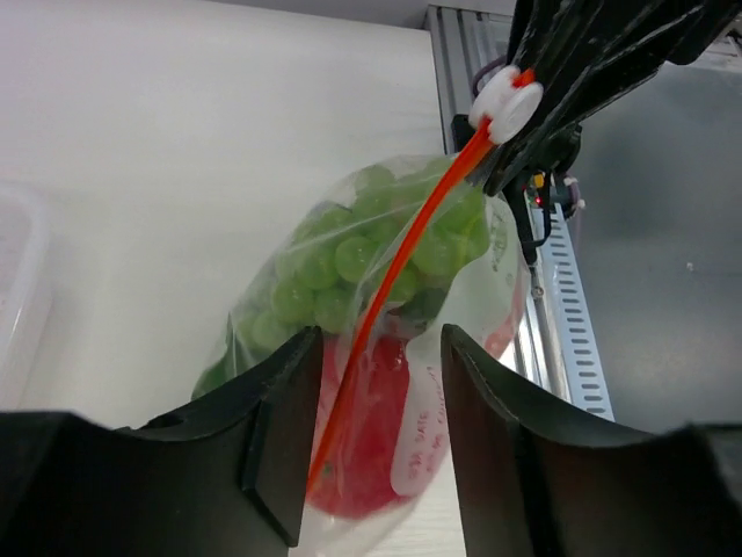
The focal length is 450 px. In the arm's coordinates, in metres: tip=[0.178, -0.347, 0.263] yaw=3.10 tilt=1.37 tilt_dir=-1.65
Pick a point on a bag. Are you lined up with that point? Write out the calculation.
Bag: at (465, 277)
Going straight down, the gripper lands at: (377, 344)
Offset right in the image ≈ 0.026 m
Offset up in the image ≈ 0.017 m
Image right, in the arm's axes = (cos(yaw), sin(yaw)) = (cos(3.10), sin(3.10)) = (-0.999, 0.042)
Image up, in the arm's axes = (-sin(yaw), cos(yaw)) = (-0.042, -0.999)
Move = offset right × image right + offset up × image up = 0.026 × (-0.999, 0.042) + 0.017 × (-0.042, -0.999) = (-0.027, -0.016) m
Goal = tip + move = (0.178, -0.347) + (-0.027, -0.016) = (0.151, -0.363) m
Length of the move = √((-0.027)² + (-0.016)²) = 0.031 m
Lined up (within 0.02 m)? 0.031 ≥ 0.02, so no
